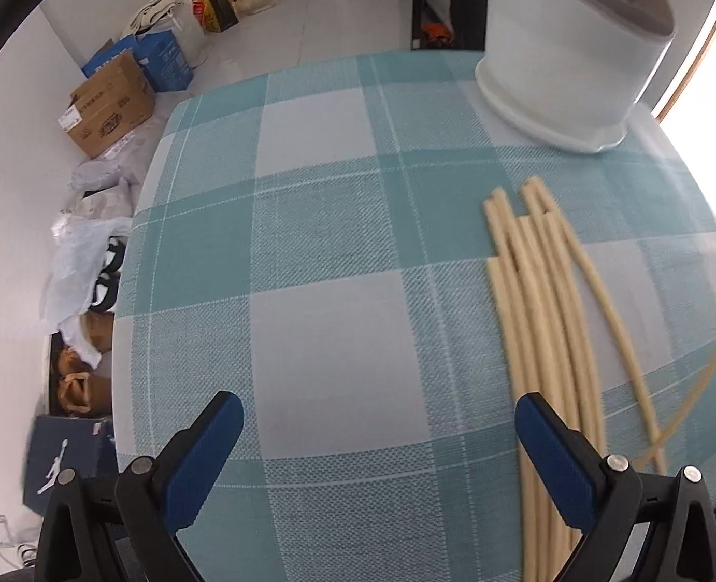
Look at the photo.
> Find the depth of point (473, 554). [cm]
about 9.2 centimeters
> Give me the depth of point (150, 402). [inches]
about 5.0 inches
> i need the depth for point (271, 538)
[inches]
about 4.0 inches
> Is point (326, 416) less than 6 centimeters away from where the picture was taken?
no
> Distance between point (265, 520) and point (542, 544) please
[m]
about 0.121 meters
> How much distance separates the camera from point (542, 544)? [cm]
about 8.6 centimeters
